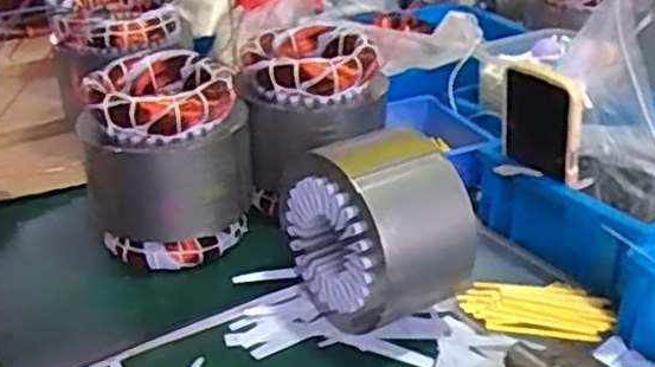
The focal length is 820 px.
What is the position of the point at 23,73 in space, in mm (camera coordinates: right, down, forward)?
(-437, -157, 1169)

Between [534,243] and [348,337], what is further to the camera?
[534,243]

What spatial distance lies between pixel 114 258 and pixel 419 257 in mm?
299

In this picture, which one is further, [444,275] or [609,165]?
[609,165]

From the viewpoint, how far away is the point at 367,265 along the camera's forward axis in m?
0.628

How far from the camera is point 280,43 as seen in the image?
0.856 m

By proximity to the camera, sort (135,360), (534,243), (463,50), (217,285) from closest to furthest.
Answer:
(135,360) < (217,285) < (534,243) < (463,50)

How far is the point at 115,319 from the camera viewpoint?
68.6 centimetres

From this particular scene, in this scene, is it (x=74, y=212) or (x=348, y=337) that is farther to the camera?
(x=74, y=212)

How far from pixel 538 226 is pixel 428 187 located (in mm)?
182

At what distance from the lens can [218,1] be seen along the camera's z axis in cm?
109.0

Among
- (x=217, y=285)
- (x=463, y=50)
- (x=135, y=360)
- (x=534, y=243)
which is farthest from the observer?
(x=463, y=50)

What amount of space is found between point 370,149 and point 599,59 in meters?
0.356

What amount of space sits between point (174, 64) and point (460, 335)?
0.359 meters

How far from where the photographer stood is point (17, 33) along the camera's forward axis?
1.274 metres

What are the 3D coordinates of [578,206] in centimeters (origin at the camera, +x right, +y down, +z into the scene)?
(21.7, 2.1, 72.6)

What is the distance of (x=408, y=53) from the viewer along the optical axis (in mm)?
919

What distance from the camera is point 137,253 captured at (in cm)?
75.2

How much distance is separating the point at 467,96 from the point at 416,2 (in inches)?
12.27

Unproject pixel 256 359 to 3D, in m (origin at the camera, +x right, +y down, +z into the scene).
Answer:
(-0.058, 0.144, 0.664)

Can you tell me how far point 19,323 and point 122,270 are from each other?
4.16 inches

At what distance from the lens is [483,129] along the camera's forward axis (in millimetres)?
914

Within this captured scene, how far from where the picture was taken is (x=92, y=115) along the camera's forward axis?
71.7cm
